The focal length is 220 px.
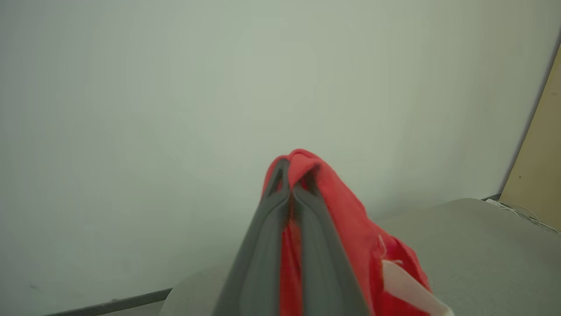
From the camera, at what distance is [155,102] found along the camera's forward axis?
1.825ft

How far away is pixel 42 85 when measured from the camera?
481 mm

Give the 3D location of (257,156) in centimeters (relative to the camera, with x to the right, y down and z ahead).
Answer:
(-7.4, -5.8, 68.1)

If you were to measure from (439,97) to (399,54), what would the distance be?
0.785 ft

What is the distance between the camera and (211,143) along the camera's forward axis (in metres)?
0.633

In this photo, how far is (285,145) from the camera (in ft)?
2.254

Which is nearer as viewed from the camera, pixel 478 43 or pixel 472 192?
pixel 478 43

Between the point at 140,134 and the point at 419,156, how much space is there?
957 mm

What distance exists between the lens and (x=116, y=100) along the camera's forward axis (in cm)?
53.3

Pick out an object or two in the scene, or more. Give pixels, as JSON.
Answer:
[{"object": "tan panel", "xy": [536, 175]}]

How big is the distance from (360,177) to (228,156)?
48.6 centimetres

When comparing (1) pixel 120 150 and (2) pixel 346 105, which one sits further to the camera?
(2) pixel 346 105

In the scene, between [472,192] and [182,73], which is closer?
[182,73]

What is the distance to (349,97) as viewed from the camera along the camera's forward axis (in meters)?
0.676

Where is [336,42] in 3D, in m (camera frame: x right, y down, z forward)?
(0.154, -0.370, 0.601)

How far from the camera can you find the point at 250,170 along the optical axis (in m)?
0.696

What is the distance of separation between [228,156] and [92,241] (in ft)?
1.633

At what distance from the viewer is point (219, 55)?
547 millimetres
